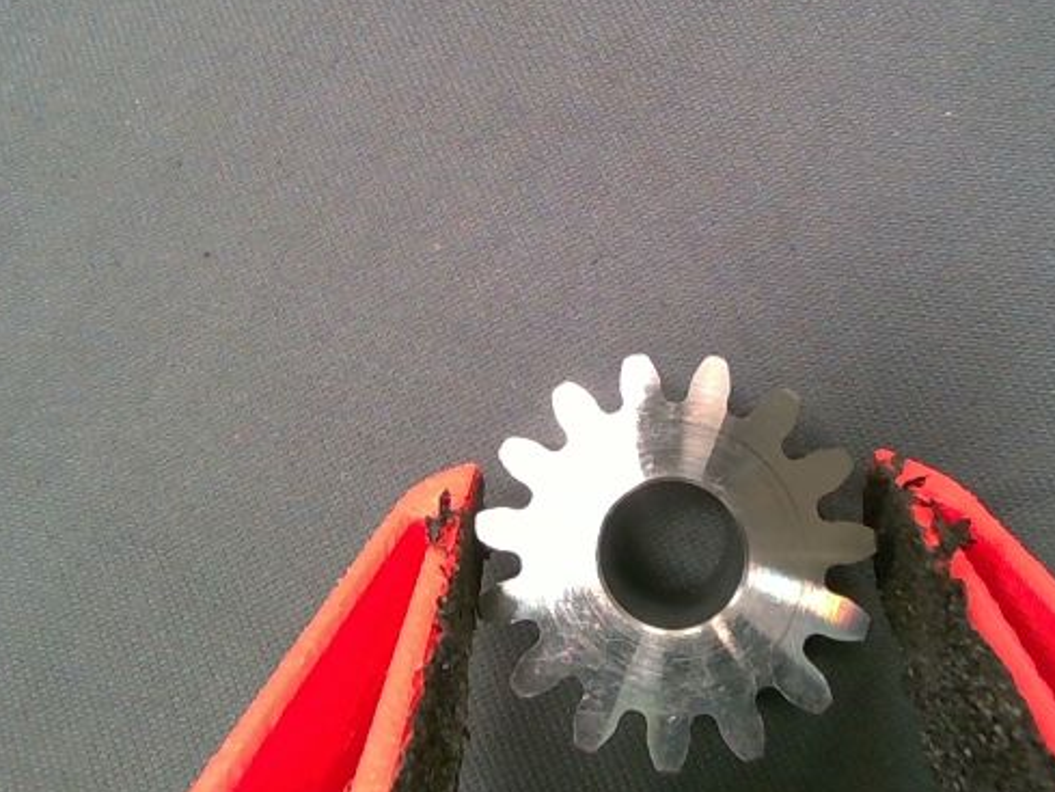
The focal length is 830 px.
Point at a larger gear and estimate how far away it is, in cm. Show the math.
Location: (648, 663)
Opposite edges: (523, 563), (853, 563)
Span in the image = 853 − 523 = 330 px
True span ≈ 3.3 cm
Depth = focal length × true span ÷ span in the image = 830 × 3.3 ÷ 330 = 8.3 cm
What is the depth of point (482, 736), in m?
0.105
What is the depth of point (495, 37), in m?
0.124
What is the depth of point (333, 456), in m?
0.114
